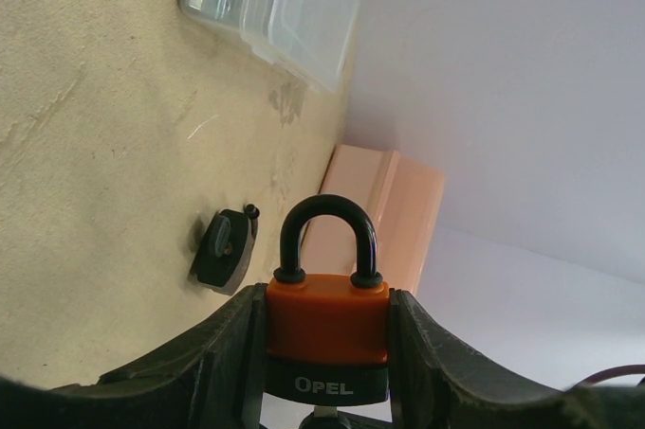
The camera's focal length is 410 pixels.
If objects were handed over in order from the top of the image to the bottom, which of the black shackle or the orange padlock would be handed over first?
the black shackle
Which is safer from a crop that removes the bottom part of the photo, the black shackle or the orange padlock?
the black shackle
